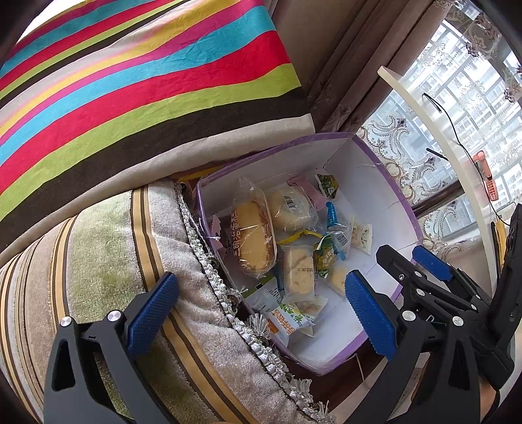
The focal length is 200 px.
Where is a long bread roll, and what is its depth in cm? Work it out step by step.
Position in the image: (253, 240)
Edges: (246, 202), (258, 274)
Size in pixels = sqrt((258 - 246)^2 + (274 - 202)^2) = 73 px
Real size: about 9.5 cm
Depth = focal length * real size / size in pixels = 200 * 9.5 / 73 = 26.0 cm
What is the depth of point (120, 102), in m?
0.17
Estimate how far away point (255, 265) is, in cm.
23.1
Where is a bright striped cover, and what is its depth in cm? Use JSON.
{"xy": [130, 82], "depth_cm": 18.9}
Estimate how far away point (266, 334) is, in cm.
14.5
